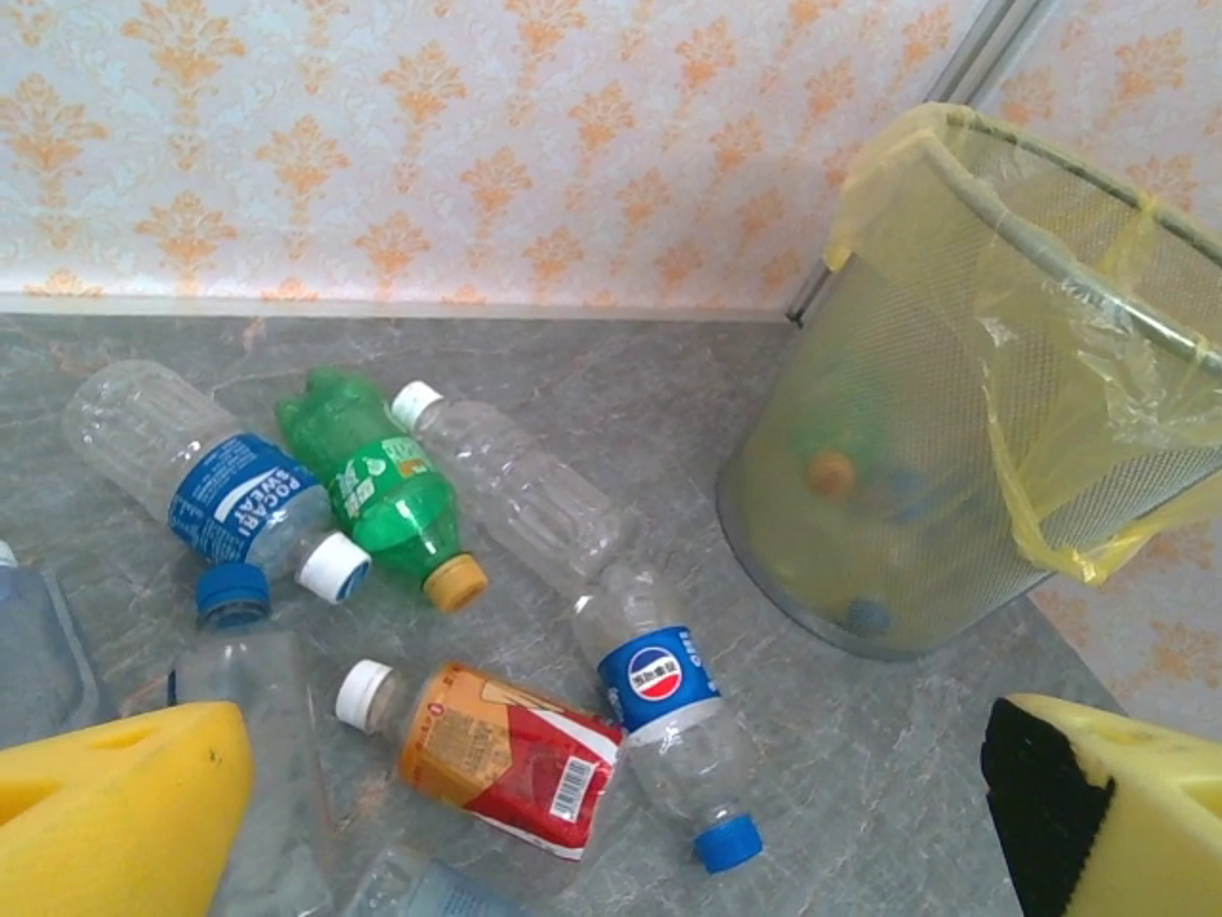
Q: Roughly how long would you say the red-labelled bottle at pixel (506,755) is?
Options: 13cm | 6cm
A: 13cm
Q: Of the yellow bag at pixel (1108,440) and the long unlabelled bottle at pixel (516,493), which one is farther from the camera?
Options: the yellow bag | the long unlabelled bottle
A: the long unlabelled bottle
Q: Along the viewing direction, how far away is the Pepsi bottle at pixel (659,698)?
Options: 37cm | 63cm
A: 37cm
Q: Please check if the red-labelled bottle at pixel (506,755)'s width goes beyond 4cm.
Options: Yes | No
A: Yes
